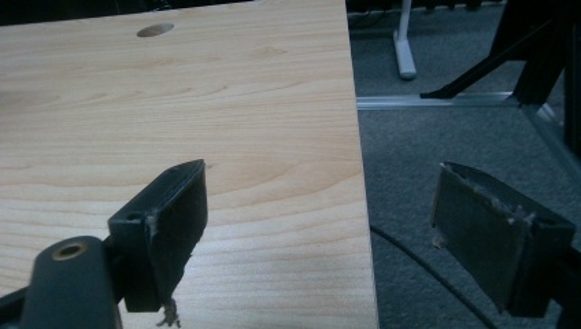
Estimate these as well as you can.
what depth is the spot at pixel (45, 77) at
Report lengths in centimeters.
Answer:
That's 32.3 centimeters.
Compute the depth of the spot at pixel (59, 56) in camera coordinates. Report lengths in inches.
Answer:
Roughly 14.4 inches.
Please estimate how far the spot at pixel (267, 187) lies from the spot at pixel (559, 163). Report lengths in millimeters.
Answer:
I'd say 1089 millimeters.
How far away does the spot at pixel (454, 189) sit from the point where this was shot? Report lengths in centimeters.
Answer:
The camera is 8.4 centimeters from the spot at pixel (454, 189).
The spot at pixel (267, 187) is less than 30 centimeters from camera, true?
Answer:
yes
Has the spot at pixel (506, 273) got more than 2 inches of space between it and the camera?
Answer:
yes
